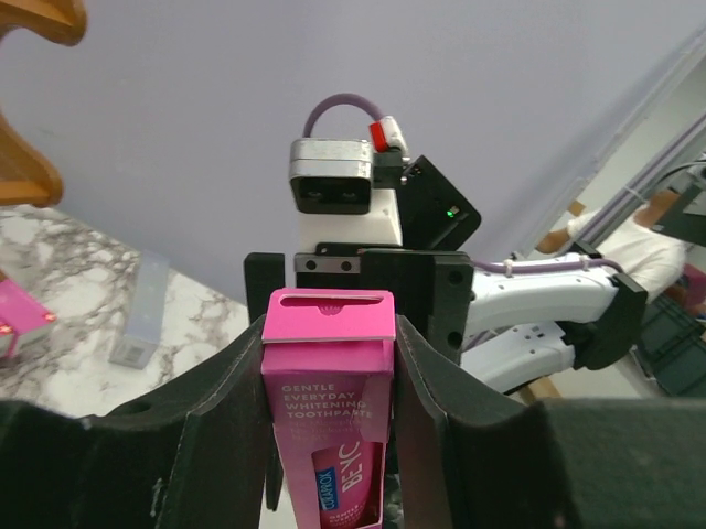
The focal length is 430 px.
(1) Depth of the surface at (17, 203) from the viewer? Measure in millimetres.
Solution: 357 mm.
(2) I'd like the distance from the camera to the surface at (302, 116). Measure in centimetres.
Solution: 62.5 cm.
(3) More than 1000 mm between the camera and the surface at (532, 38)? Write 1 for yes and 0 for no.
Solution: 0
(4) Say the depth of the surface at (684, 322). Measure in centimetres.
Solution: 249.5 cm.
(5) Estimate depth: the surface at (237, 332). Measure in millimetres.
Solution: 648 mm.
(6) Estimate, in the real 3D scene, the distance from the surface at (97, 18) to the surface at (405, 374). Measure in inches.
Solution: 25.0 in.
